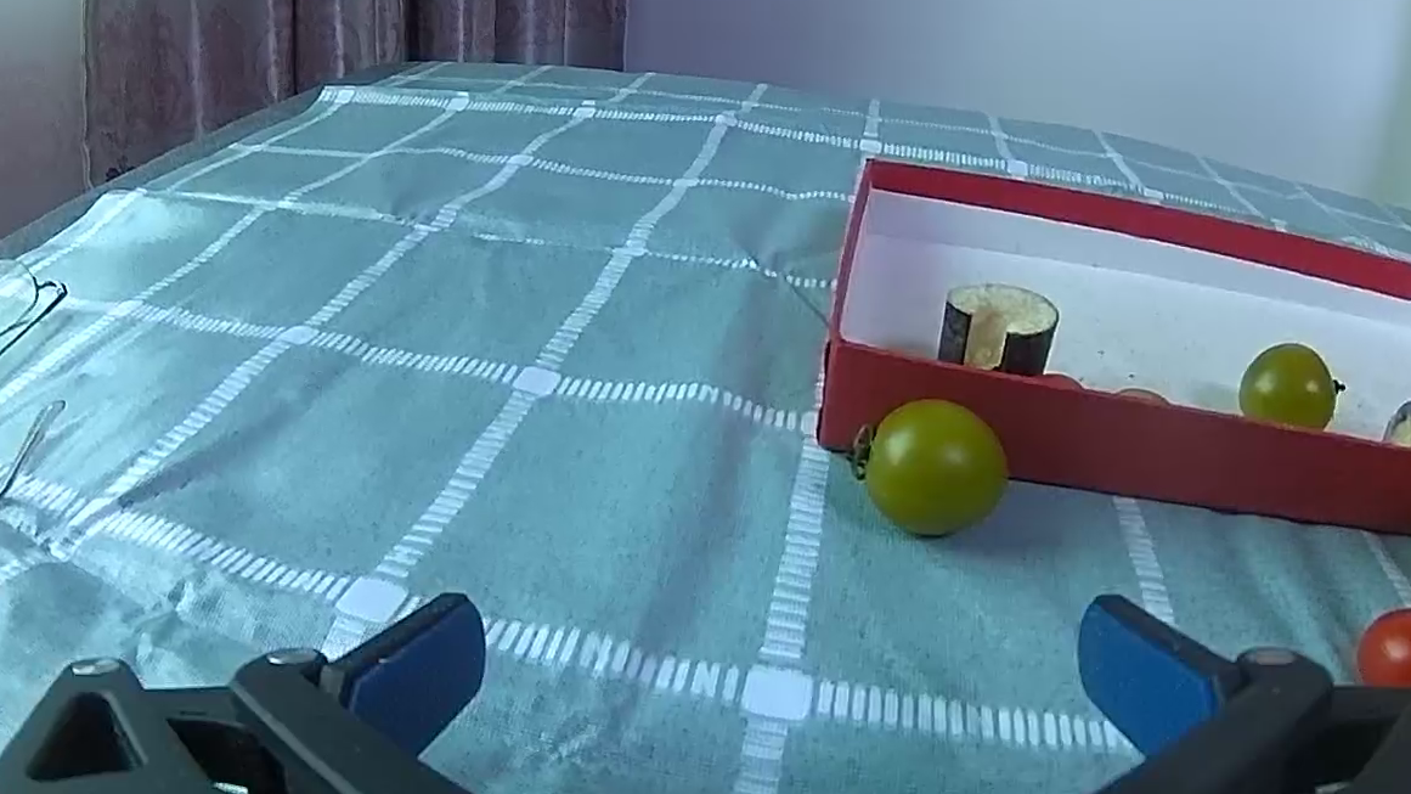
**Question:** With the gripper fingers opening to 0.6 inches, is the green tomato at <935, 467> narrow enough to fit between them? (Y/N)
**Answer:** N.

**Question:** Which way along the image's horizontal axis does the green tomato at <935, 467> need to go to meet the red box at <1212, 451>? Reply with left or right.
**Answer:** Right.

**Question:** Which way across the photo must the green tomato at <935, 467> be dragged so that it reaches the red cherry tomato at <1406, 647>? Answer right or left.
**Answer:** Right.

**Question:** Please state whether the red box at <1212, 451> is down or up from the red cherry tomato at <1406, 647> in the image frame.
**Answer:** Up.

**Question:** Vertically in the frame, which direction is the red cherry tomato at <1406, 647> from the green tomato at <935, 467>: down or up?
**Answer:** Down.

